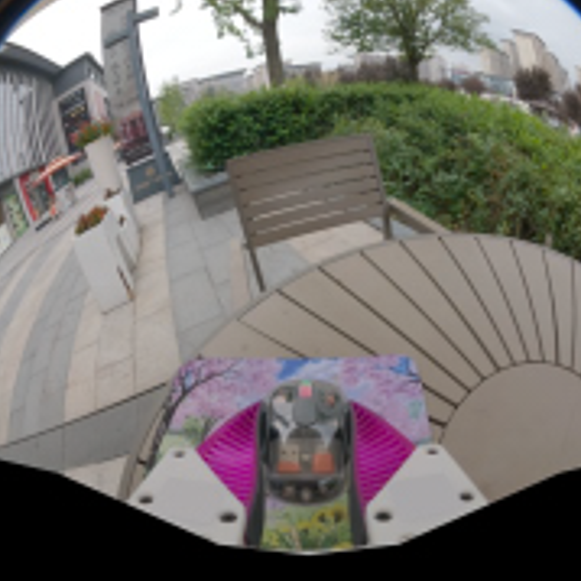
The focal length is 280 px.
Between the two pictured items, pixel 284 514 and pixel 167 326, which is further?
pixel 167 326

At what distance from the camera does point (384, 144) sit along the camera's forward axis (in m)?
2.082

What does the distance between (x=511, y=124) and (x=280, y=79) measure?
377.5cm

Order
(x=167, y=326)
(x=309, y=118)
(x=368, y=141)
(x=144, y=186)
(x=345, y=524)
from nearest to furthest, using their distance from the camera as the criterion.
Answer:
1. (x=345, y=524)
2. (x=368, y=141)
3. (x=167, y=326)
4. (x=309, y=118)
5. (x=144, y=186)

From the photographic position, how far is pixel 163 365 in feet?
4.533

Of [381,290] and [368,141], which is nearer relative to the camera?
[381,290]

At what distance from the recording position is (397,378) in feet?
0.849

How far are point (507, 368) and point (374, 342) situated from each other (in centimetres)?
16.1

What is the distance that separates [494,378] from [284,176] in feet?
2.647

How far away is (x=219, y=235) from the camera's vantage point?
8.124 ft

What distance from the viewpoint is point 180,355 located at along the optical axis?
141.7 cm

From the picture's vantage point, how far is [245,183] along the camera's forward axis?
2.767 feet

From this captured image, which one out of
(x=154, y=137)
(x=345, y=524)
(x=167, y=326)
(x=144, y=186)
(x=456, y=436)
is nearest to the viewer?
(x=345, y=524)

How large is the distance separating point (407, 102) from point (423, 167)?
4.837ft

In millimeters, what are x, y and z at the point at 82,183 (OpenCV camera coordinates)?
(-5532, -2835, 5502)

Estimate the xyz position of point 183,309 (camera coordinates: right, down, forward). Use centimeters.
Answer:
(-68.4, 12.0, 172.1)

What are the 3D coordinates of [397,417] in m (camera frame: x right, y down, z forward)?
(0.095, 0.114, 0.225)

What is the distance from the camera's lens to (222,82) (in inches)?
154.29

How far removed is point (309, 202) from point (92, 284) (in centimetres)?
176.8

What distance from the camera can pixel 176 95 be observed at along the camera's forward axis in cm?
377.6

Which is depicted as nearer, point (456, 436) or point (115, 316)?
point (456, 436)

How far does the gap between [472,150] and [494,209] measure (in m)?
0.499

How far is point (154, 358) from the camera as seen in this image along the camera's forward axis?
1.426m
